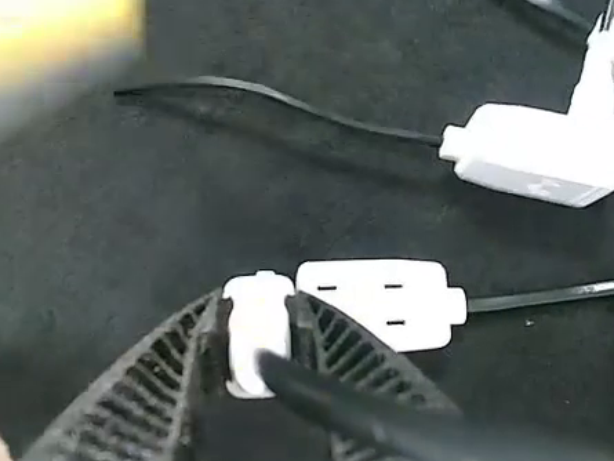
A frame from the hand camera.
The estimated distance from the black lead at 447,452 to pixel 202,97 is 0.186 m.
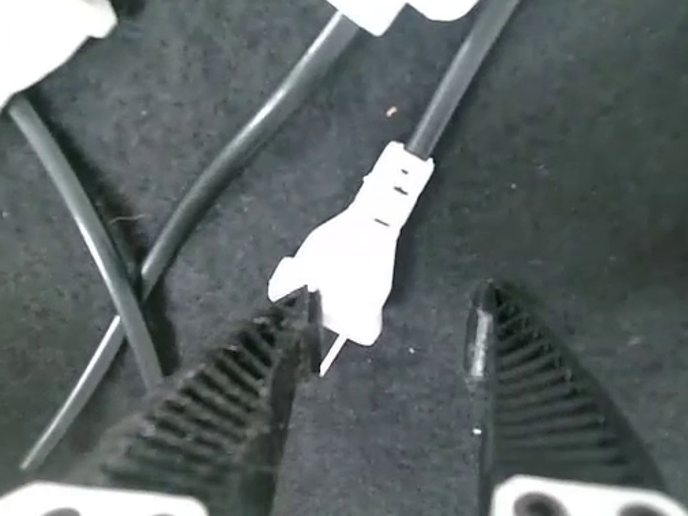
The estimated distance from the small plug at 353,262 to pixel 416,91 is 0.035 m.
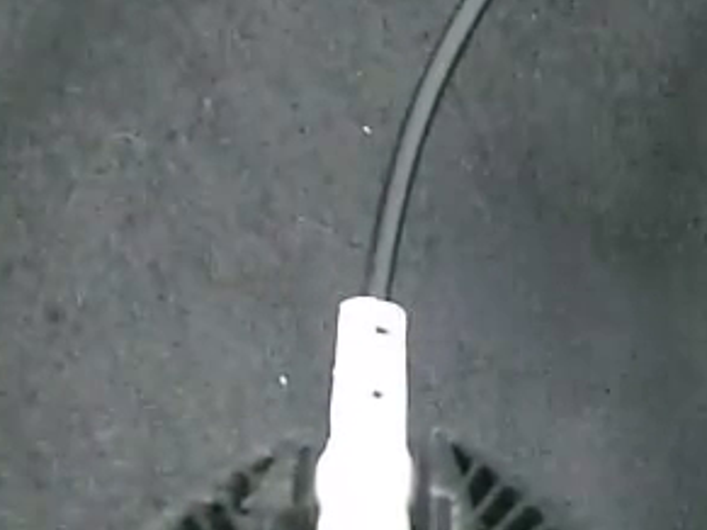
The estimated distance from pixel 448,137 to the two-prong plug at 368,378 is 0.057 m.
